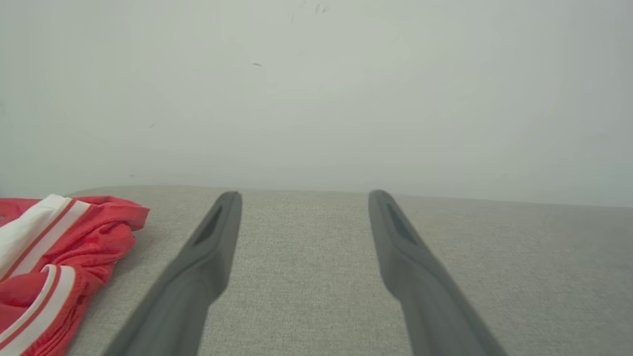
Of the spot at pixel (134,124) and the spot at pixel (191,262), the one farther from the camera is the spot at pixel (134,124).
Taking the spot at pixel (336,232) as the reference, the spot at pixel (486,85) is farther away by 19.4 cm.
The actual distance between the spot at pixel (191,262) and the spot at pixel (349,158) is close to 57.0 cm.
The spot at pixel (320,42) sits 55.3 cm from the camera.
In this image, the depth of the spot at pixel (349,158) is roughly 63.8 cm.
The spot at pixel (542,295) is at a depth of 29.4 cm.
